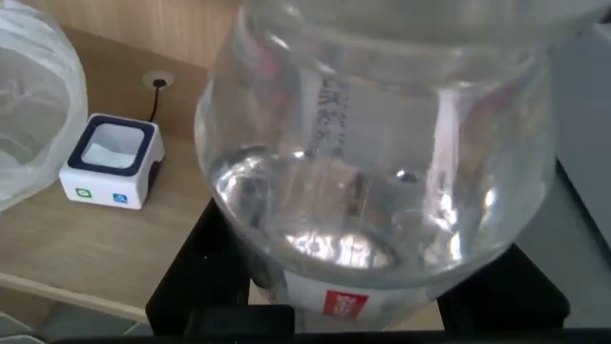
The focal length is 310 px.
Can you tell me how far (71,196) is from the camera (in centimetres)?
39.1

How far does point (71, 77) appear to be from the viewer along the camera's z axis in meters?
0.41

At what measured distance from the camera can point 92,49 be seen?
22.70 inches

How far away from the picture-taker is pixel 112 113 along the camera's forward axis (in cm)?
51.6

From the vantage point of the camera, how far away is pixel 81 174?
1.224 feet

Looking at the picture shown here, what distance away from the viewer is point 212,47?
559 millimetres

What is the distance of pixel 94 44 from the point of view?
580 mm

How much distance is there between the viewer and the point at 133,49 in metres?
0.59
